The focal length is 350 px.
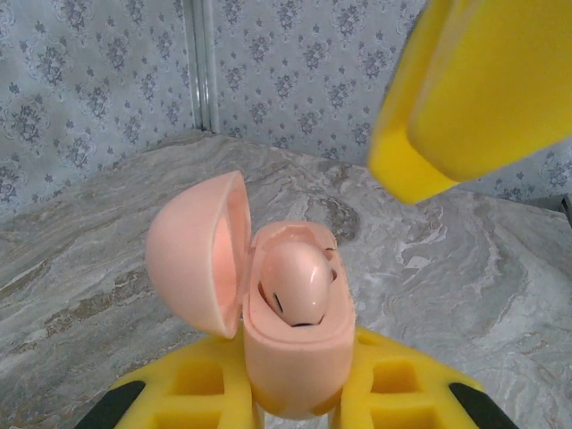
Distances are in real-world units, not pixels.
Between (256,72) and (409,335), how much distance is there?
0.59 metres

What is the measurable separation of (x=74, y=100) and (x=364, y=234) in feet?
1.54

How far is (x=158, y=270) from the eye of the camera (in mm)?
60

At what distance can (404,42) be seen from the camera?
0.59m

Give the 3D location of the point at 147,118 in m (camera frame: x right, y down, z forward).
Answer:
(-0.273, -0.184, 0.666)

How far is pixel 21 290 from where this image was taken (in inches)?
13.97

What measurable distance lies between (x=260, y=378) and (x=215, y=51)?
78.2 centimetres

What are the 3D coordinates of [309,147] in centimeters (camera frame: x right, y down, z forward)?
(4.2, -14.6, 75.6)

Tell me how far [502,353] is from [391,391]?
0.32 m

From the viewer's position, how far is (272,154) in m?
0.66

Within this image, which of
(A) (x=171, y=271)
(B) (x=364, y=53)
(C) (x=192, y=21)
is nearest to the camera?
(A) (x=171, y=271)

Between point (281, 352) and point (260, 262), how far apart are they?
0.77 inches

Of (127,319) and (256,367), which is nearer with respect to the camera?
(256,367)

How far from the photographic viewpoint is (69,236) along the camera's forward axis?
0.43m

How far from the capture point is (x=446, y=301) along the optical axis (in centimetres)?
37.5

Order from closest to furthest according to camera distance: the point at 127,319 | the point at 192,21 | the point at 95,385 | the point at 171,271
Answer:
the point at 171,271
the point at 95,385
the point at 127,319
the point at 192,21

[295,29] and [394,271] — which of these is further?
[295,29]

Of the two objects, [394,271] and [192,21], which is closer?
[394,271]

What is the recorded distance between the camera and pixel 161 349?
31.0cm

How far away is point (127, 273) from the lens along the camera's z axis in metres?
0.38

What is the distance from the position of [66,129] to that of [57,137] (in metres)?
0.02

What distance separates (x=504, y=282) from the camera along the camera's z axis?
0.40 meters

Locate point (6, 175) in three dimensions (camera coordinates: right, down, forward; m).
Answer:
(-0.378, -0.053, 0.462)
